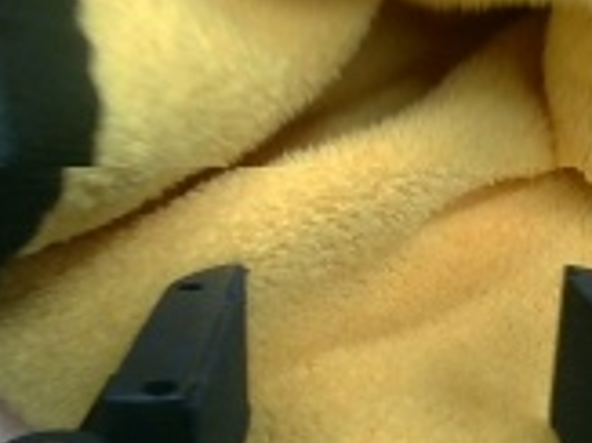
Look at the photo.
| the spot at pixel (56, 150) distance from viewpoint | 12 cm. |
| lens-to-yellow plush at (285, 27) distance | 14 cm. |
| Euclidean distance the yellow plush at (285, 27) to the spot at pixel (56, 150) | 5 cm. |
